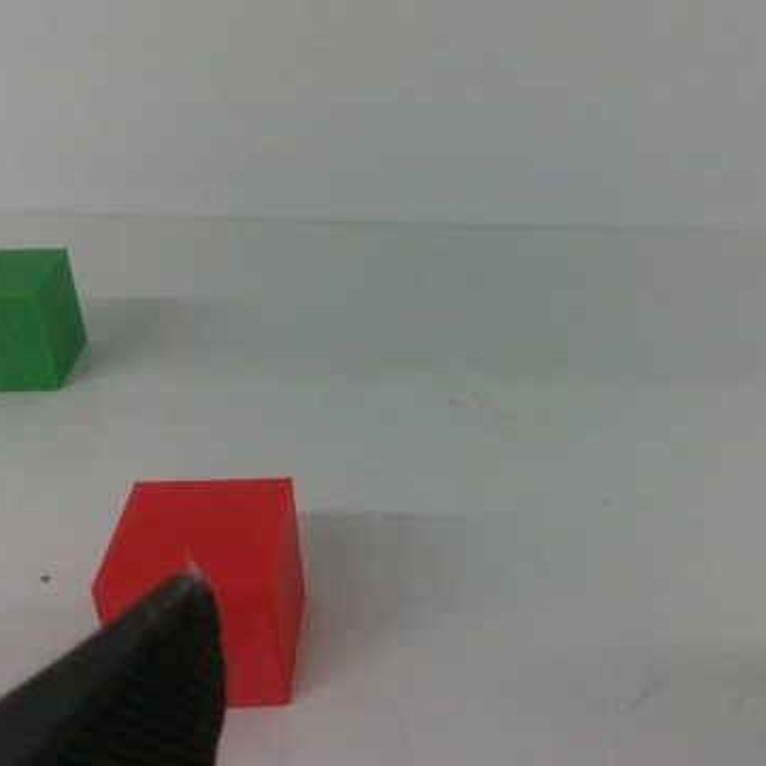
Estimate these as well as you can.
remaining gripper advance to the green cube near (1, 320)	31 centimetres.
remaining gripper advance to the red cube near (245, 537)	15 centimetres.
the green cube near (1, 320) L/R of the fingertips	Left.
